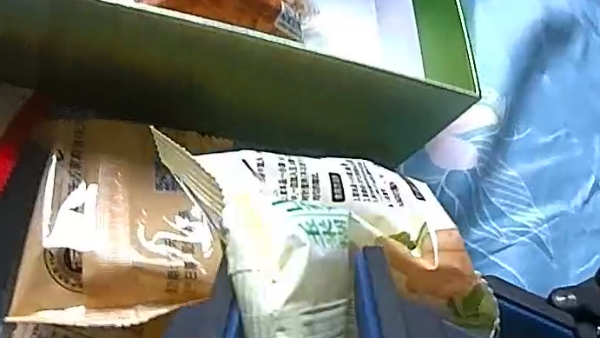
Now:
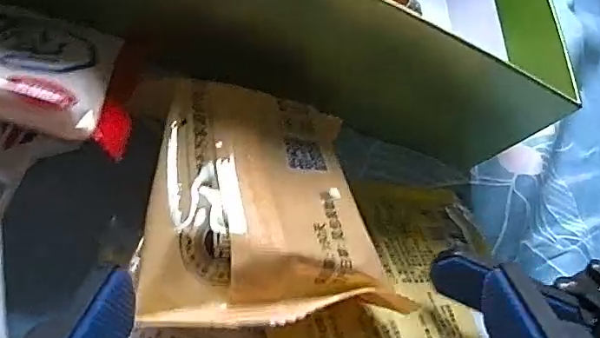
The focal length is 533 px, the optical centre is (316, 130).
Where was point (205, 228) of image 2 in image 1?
[63, 245]
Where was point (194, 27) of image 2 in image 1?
[81, 73]
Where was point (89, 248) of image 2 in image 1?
[7, 267]
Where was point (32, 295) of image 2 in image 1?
out of view
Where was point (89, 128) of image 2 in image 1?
out of view
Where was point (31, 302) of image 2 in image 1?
out of view
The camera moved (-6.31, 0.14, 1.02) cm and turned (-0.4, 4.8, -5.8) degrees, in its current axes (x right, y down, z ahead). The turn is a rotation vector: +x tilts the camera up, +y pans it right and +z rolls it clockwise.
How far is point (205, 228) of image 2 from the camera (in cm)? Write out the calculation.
Same point in image 1: (63, 245)
Lens distortion: too large to triangulate
Depth by eye ≈ 12.9 cm
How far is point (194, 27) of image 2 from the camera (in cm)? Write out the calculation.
Same point in image 1: (81, 73)
Lens distortion: too large to triangulate
Depth by eye ≈ 17.4 cm
